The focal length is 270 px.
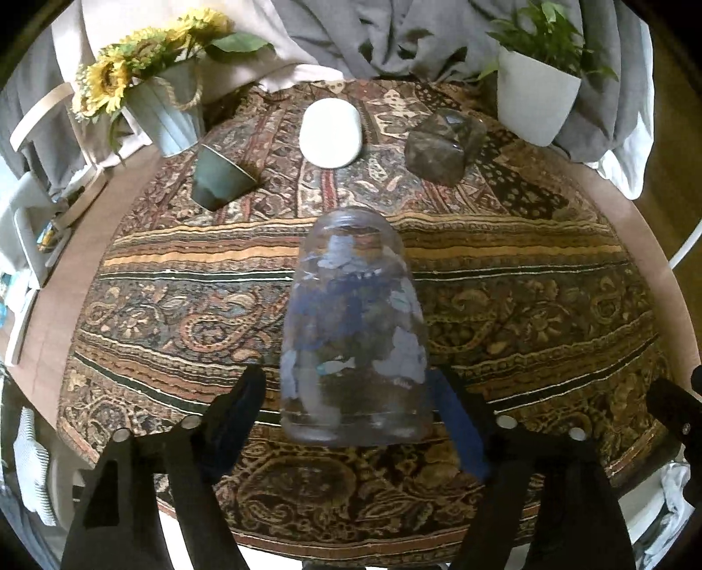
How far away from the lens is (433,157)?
22.0 cm

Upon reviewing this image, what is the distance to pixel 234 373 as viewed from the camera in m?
0.163

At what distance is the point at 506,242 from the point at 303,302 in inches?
7.46

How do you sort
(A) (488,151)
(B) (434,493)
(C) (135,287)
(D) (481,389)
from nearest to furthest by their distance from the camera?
(B) (434,493)
(D) (481,389)
(C) (135,287)
(A) (488,151)

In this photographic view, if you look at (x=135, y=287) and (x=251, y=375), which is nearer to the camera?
(x=251, y=375)

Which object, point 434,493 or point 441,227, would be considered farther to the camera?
point 441,227

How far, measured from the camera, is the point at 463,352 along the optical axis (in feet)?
0.524

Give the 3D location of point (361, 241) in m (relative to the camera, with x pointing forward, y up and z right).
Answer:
(0.129, 0.027, 0.006)

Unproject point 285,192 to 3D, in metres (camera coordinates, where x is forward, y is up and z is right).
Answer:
(0.253, 0.106, -0.063)

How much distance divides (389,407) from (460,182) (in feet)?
0.819

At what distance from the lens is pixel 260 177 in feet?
0.898

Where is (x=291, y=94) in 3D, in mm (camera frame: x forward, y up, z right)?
(434, 419, -118)

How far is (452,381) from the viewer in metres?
0.093

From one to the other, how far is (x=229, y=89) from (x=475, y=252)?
0.536 metres

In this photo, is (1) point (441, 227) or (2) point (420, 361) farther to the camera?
(1) point (441, 227)

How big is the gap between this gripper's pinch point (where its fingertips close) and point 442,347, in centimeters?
6.9

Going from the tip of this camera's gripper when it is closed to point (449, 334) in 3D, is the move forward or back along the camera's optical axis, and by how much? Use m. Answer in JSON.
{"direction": "forward", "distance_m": 0.036}

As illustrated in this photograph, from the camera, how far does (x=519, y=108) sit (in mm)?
276

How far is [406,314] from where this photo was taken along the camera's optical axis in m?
0.110

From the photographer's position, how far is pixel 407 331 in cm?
10.6

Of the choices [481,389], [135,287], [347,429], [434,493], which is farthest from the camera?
[135,287]

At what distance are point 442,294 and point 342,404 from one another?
121mm

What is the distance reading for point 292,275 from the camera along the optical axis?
19.9cm

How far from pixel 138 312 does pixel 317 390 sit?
0.680ft

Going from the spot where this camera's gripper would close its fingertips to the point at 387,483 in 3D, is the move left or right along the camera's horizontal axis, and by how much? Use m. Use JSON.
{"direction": "right", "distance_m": 0.022}

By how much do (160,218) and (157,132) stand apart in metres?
0.212

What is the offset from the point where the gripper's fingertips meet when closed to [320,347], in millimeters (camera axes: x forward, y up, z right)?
(-30, 16, -10)
